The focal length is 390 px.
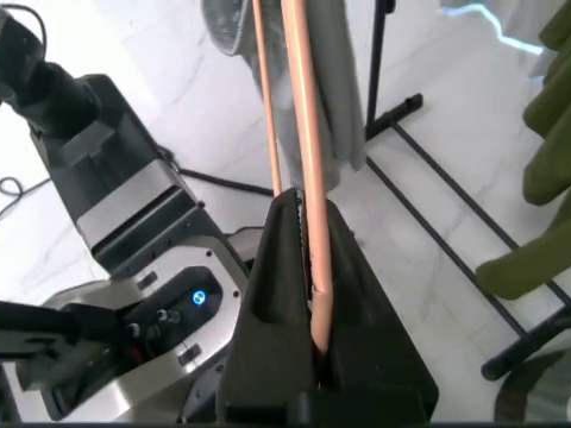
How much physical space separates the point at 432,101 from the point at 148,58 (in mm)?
1061

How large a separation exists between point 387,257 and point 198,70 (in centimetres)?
95.8

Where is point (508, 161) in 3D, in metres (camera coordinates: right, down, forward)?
(0.652, -0.156, 1.149)

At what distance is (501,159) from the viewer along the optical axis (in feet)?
3.787

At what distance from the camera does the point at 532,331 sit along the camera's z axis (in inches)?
38.12

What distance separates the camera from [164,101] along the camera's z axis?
1.388m

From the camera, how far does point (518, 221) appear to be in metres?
1.080

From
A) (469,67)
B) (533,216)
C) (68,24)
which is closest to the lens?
(533,216)

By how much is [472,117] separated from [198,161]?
88.7 cm

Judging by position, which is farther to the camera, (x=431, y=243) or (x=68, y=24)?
(x=68, y=24)

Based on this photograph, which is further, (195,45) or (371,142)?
(195,45)

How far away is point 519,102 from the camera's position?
1214mm

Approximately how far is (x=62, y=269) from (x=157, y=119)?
0.598 m

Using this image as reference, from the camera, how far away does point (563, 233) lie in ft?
1.832

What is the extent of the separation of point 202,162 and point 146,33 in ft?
2.206

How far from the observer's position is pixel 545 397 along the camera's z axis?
27.96 inches

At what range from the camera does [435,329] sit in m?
1.008

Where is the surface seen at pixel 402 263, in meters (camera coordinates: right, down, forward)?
(0.323, 0.136, 1.082)

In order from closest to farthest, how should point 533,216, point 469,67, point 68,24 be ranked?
1. point 533,216
2. point 469,67
3. point 68,24

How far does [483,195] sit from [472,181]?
5.1cm

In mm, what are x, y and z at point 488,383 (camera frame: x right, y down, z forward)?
(490, 410, 945)

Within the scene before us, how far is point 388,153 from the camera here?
3.961 ft

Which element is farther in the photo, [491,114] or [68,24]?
[68,24]
